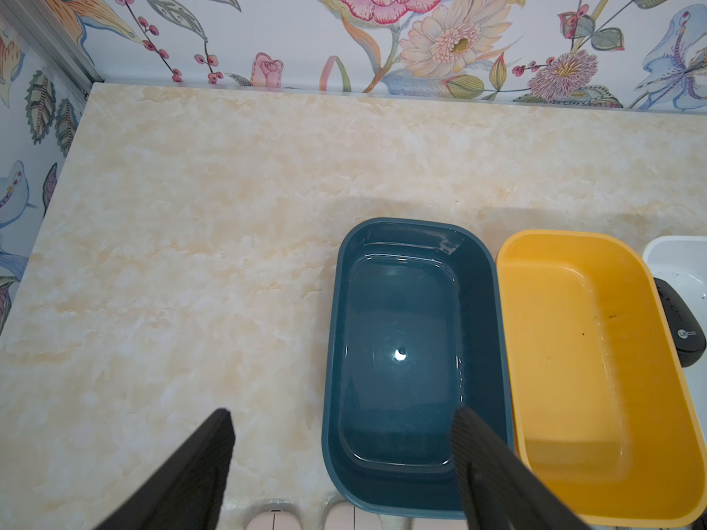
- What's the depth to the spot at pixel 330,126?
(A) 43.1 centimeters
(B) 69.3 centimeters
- A
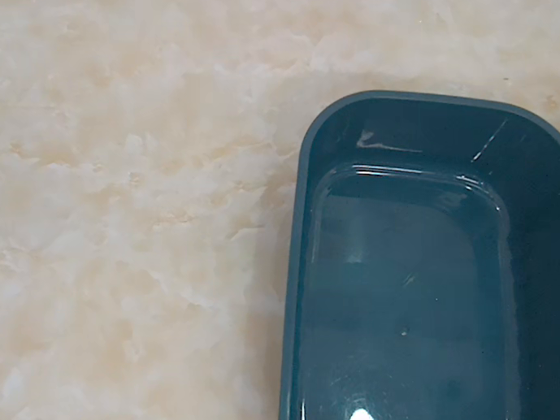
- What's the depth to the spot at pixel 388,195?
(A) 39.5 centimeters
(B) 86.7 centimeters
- A
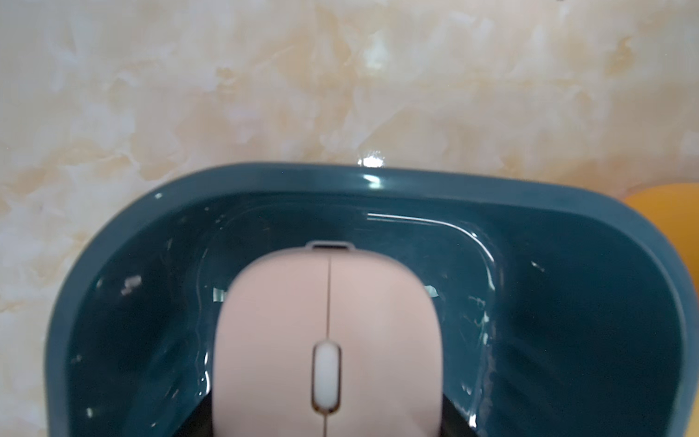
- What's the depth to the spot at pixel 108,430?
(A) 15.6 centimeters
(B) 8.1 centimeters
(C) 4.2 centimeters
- B
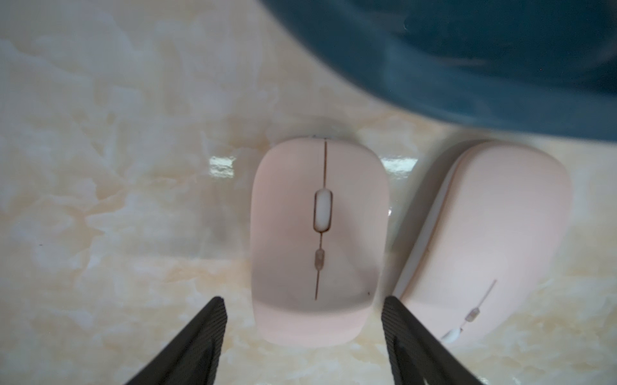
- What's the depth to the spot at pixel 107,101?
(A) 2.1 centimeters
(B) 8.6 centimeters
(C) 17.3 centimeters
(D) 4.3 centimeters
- B
